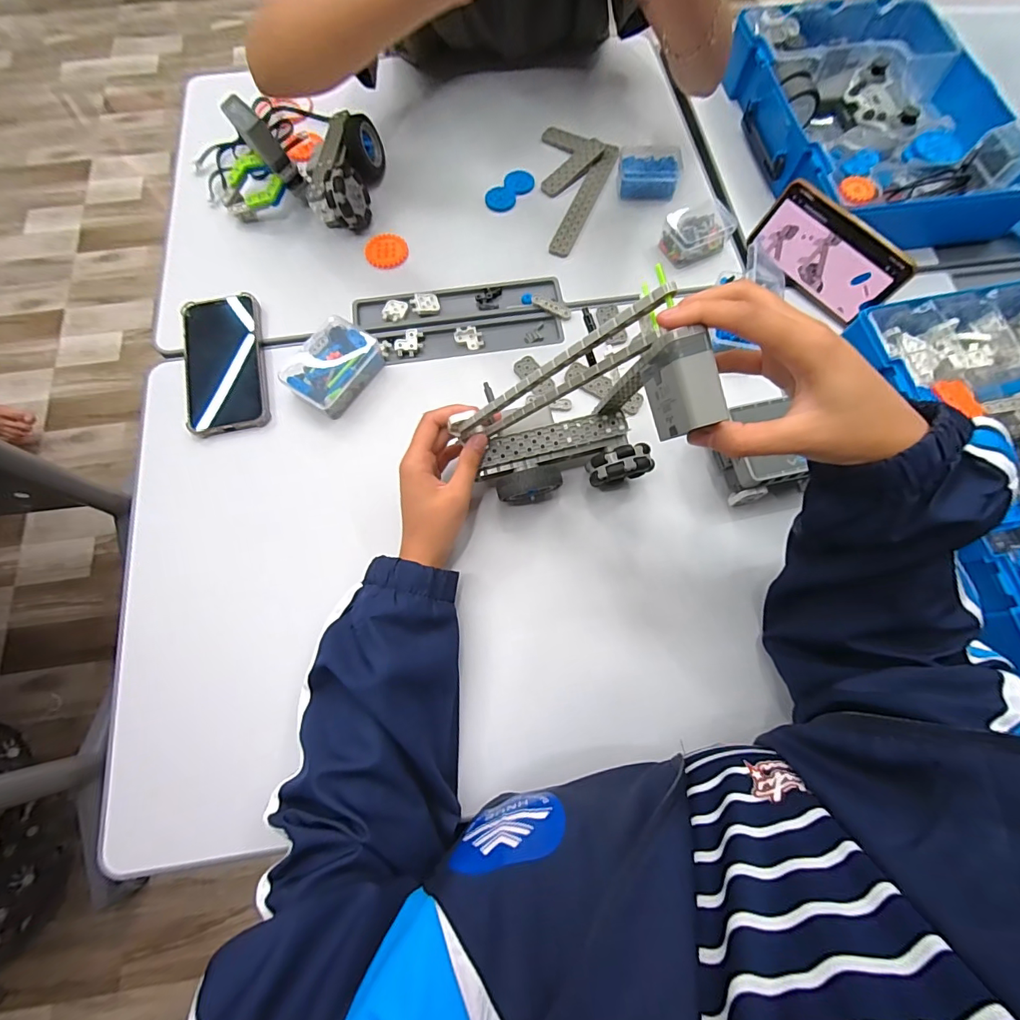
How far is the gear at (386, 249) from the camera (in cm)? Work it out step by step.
Edges: (363, 251), (409, 251)
Real size across the view ≈ 5.5 cm
Apparent size = 409 - 363 = 46 px
Focal length ≈ 450 px
Distance = focal length × real size / apparent size = 450 × 5.5 / 46 = 53.8 cm
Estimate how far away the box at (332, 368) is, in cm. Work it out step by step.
Edges: (365, 332), (306, 402)
Real size across the view ≈ 9.9 cm
Apparent size = √((365 - 306)² + (402 - 332)²) = 92 px
Distance = focal length × real size / apparent size = 450 × 9.9 / 92 = 48.4 cm
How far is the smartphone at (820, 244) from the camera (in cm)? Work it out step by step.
Edges: (770, 207), (890, 298)
Real size across the view ≈ 16.7 cm
Apparent size = √((890 - 770)² + (298 - 207)²) = 151 px
Distance = focal length × real size / apparent size = 450 × 16.7 / 151 = 49.8 cm
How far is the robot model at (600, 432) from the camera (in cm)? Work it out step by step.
Edges: (479, 480), (708, 333)
Real size across the view ≈ 21.3 cm
Apparent size = √((708 - 479)² + (480 - 333)²) = 272 px
Distance = focal length × real size / apparent size = 450 × 21.3 / 272 = 35.2 cm
